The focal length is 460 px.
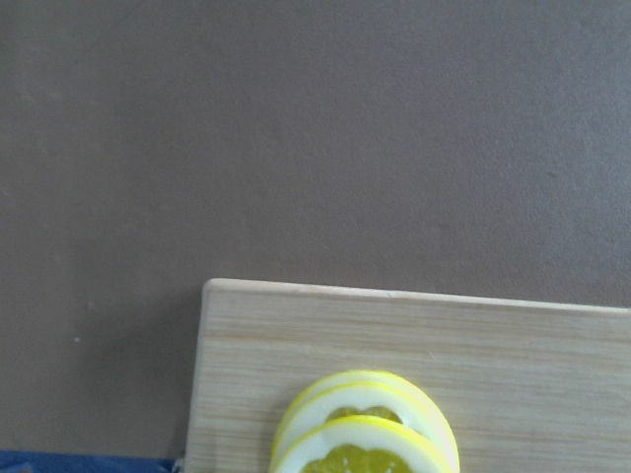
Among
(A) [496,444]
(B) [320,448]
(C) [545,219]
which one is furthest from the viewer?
(C) [545,219]

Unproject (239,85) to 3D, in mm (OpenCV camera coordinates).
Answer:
(-31, -61, 184)

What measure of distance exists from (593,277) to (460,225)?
0.05 meters

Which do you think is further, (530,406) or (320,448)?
(530,406)

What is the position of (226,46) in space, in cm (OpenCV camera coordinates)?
(-3.7, -7.7, 18.6)

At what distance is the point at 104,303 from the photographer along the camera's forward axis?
0.581 ft

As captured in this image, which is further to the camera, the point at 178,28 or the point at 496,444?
the point at 178,28

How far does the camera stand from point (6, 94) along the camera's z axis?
0.614ft

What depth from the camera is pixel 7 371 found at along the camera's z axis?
176mm

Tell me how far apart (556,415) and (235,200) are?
137mm

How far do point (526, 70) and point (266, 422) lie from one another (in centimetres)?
16.5

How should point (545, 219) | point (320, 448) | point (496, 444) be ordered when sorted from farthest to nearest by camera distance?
1. point (545, 219)
2. point (496, 444)
3. point (320, 448)

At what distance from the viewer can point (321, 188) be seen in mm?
179

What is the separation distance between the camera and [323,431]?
0.13 m

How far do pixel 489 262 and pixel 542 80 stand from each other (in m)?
0.08

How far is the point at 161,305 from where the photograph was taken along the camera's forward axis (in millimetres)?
176

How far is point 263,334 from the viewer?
0.515 feet

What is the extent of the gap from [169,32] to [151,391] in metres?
0.14

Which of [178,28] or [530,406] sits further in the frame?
[178,28]

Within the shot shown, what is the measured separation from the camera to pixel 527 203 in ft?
0.58

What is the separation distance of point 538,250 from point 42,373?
0.20m

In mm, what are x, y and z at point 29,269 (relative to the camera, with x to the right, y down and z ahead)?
(-113, 14, 179)

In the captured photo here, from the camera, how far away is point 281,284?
163mm
